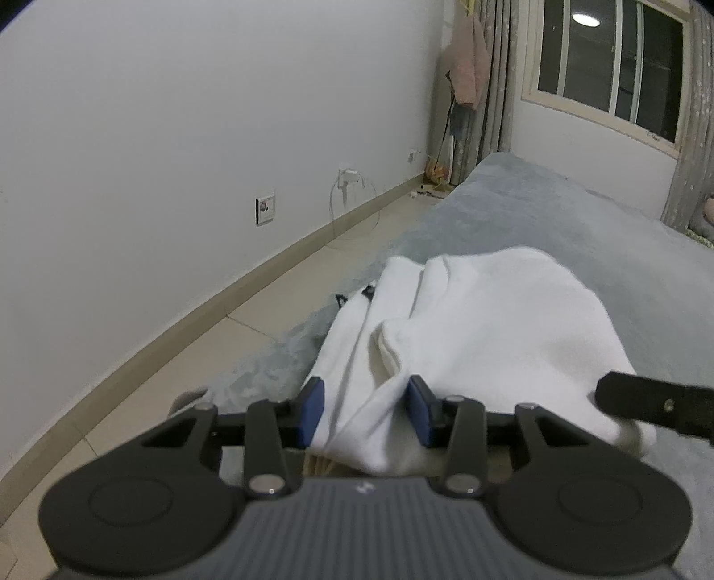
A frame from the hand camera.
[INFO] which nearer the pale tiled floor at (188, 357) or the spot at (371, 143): the pale tiled floor at (188, 357)
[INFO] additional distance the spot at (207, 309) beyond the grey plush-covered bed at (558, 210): 0.15 m
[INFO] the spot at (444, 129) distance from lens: 2.21 m
